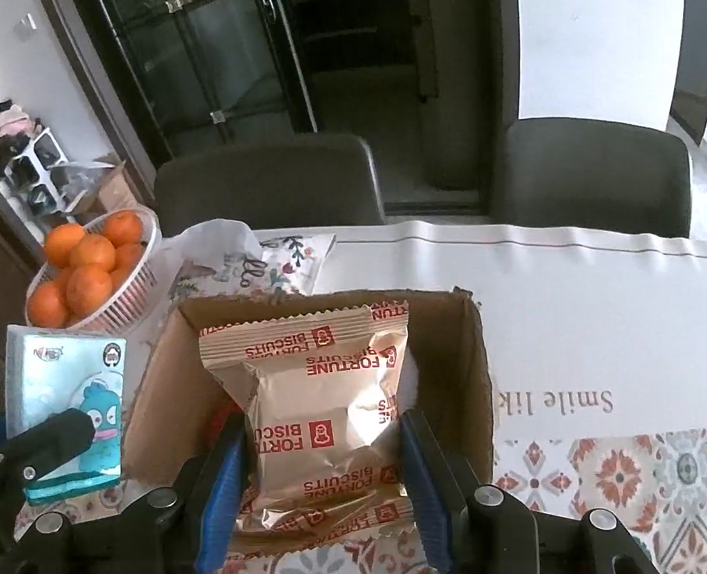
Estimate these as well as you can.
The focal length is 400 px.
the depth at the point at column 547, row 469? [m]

0.308 m

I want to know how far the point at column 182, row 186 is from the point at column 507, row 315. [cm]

50.9 cm

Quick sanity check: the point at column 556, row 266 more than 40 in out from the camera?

no

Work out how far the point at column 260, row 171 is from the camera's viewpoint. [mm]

552 mm

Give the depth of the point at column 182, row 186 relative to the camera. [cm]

58.2 cm

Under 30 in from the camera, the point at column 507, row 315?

yes

